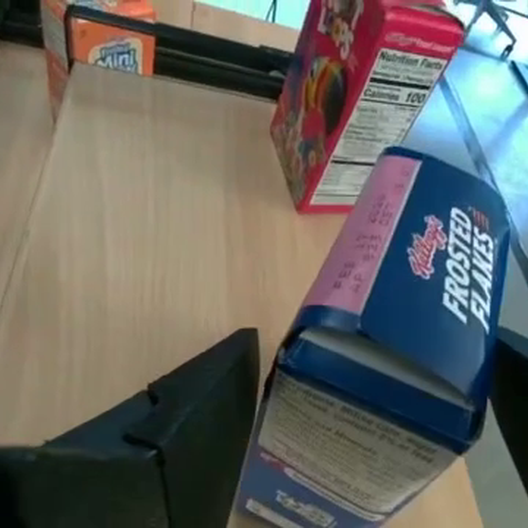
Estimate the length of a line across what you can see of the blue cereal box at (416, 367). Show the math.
Real size ≈ 3.8 cm
Endpoints: (297, 318), (485, 396)
Apparent size = √((485 - 297)² + (396 - 318)²) = 204 px
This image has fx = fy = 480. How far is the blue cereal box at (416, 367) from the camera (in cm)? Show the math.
Depth = focal length · real size / apparent size = 480 · 3.8 / 204 = 8.9 cm
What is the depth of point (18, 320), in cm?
18.4
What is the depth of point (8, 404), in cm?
16.7
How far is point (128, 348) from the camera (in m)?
0.193
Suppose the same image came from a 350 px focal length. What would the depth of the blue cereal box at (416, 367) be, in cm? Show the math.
Depth = focal length · real size / apparent size = 350 · 3.8 / 204 = 6.5 cm
